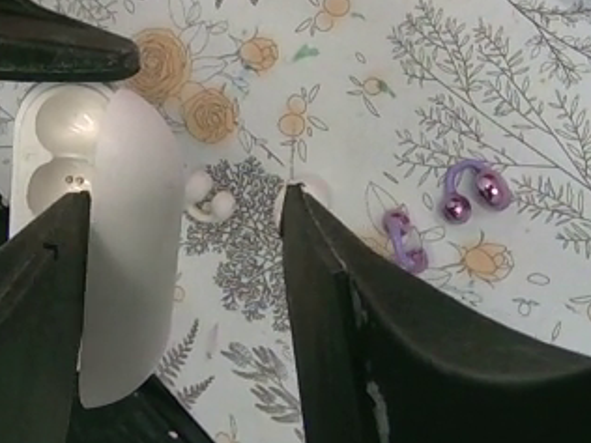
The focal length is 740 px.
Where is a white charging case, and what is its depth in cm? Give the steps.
Location: (86, 137)
Edges: (96, 85), (96, 406)
Apparent size = 406 - 85 = 321 px
Physical size: about 6.6 cm
Distance from the camera = focal length * physical size / apparent size = 740 * 6.6 / 321 = 15.2 cm
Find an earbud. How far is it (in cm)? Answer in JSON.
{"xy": [494, 189], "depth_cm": 30.4}
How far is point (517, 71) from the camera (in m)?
0.317
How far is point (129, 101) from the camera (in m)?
0.146
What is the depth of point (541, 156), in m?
0.311
